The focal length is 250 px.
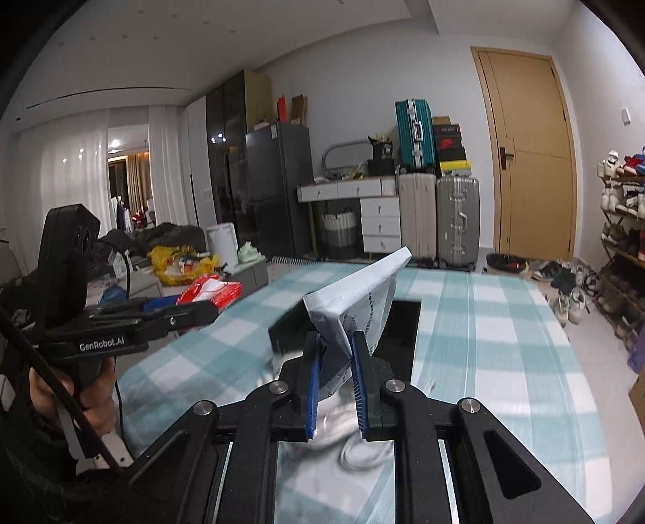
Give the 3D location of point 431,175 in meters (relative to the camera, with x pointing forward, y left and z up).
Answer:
(1.727, -0.767, 0.822)

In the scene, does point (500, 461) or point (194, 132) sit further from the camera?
point (194, 132)

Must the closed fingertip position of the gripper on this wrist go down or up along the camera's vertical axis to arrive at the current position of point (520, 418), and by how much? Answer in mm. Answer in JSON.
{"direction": "down", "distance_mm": 120}

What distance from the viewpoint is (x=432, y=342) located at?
354 millimetres

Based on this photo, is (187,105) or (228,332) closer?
(228,332)

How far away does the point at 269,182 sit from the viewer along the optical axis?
94.50 inches

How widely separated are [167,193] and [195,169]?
581 mm

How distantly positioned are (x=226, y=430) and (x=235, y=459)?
0.72 inches

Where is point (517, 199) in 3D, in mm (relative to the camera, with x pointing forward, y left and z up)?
(1772, -1724, 753)

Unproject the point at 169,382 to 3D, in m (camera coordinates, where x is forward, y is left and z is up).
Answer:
(0.294, 0.253, -0.158)

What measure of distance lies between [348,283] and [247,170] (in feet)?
9.42

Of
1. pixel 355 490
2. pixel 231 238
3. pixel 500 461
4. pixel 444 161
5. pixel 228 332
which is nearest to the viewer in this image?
pixel 500 461

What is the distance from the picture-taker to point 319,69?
6.863 feet

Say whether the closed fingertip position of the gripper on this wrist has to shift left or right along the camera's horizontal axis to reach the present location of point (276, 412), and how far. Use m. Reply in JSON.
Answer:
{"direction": "left", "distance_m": 0.020}

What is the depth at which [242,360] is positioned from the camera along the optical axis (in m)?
0.35

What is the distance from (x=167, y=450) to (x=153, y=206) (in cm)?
433.4

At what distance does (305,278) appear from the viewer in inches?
26.64

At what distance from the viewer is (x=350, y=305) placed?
108 millimetres

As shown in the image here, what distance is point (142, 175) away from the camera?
3289 millimetres

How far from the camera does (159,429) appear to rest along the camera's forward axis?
0.682 feet

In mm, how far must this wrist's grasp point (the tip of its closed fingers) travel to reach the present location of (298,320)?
233

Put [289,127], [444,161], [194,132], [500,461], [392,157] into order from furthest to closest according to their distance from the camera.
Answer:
[194,132] > [289,127] > [392,157] > [444,161] > [500,461]

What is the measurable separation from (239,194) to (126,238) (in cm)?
165.4

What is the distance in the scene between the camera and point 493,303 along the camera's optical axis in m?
0.44

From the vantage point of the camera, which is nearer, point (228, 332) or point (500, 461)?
point (500, 461)

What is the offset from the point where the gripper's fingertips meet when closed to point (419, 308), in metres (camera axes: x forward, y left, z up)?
(0.180, -0.109, -0.002)

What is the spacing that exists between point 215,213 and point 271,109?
5.209ft
